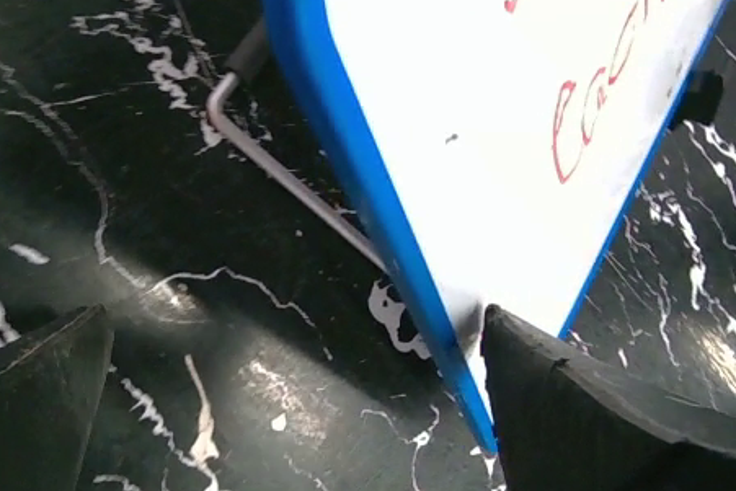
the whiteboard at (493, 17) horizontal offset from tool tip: Right: 0.033 m
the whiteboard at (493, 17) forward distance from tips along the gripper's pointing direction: 0.012 m
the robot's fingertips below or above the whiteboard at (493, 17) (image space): Below
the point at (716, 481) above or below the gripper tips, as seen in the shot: Below
